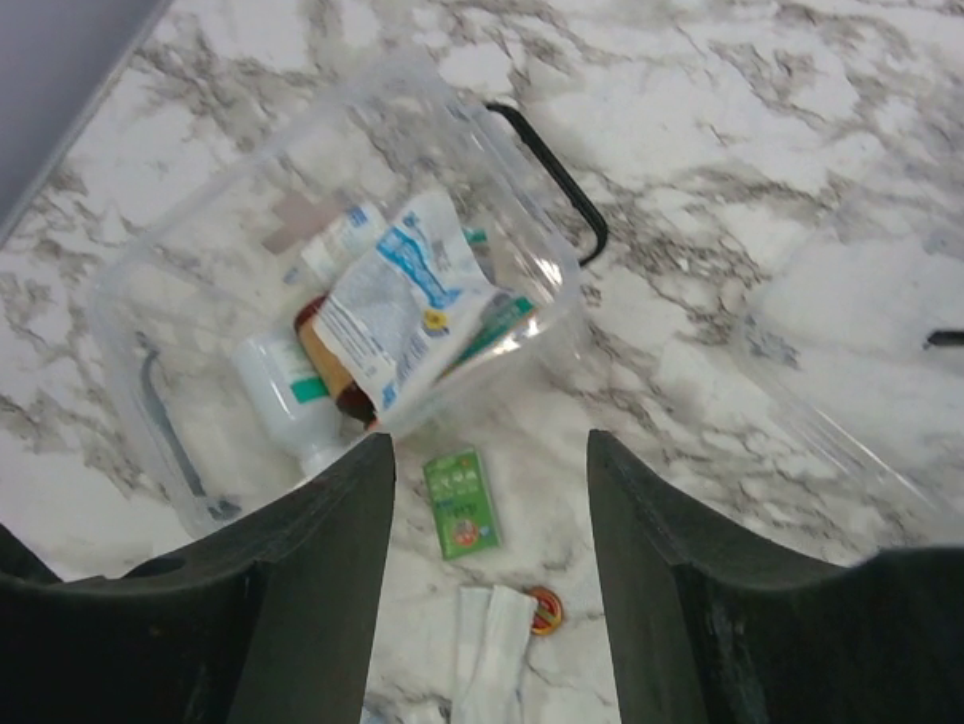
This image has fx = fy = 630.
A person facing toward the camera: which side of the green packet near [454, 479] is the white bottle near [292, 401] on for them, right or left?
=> right
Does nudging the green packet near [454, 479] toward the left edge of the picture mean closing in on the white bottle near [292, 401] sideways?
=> yes
